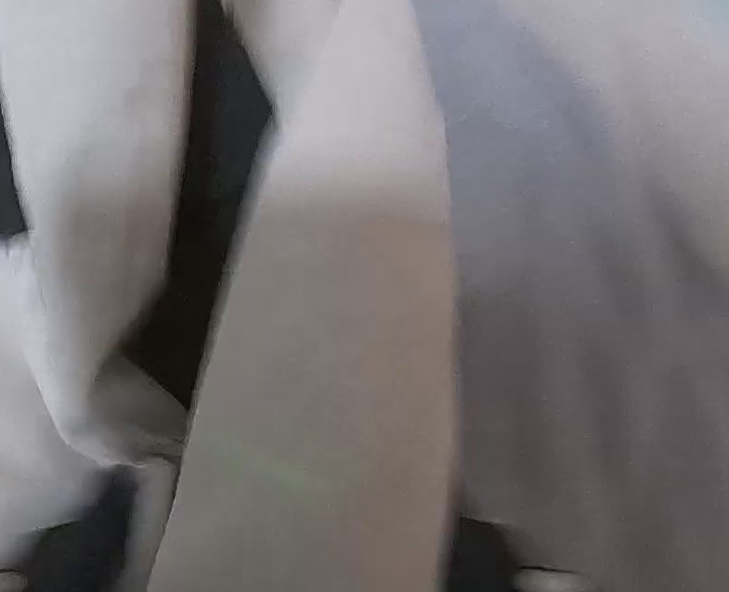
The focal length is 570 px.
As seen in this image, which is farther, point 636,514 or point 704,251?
point 704,251

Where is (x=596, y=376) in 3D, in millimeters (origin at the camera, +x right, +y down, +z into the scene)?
(67, 21, 152)

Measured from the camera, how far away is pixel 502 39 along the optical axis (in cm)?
18.3

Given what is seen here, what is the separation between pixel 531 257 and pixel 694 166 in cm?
8.8

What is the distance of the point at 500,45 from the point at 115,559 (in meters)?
0.188

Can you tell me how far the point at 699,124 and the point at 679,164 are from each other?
0.029m

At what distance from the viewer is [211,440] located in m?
0.082

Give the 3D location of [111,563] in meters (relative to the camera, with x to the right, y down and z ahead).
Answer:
(-0.039, 0.042, 0.076)

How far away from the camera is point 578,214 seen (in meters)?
0.167

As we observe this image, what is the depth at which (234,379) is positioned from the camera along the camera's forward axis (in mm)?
85

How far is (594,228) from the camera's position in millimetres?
167

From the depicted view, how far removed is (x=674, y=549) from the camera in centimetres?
14.0

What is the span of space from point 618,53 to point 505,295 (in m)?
0.120

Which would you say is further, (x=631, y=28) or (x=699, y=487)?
(x=631, y=28)

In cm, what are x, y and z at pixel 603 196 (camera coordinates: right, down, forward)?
(7.8, -3.3, 17.1)

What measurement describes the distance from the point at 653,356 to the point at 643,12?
6.03 inches

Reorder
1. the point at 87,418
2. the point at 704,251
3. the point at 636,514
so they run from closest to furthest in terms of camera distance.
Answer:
the point at 87,418, the point at 636,514, the point at 704,251

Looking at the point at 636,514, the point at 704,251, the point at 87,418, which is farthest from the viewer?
the point at 704,251

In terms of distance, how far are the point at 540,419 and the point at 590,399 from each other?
0.017m

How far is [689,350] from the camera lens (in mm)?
160

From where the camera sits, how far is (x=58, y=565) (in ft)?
0.225

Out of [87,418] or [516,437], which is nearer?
[87,418]

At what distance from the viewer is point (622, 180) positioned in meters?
0.174
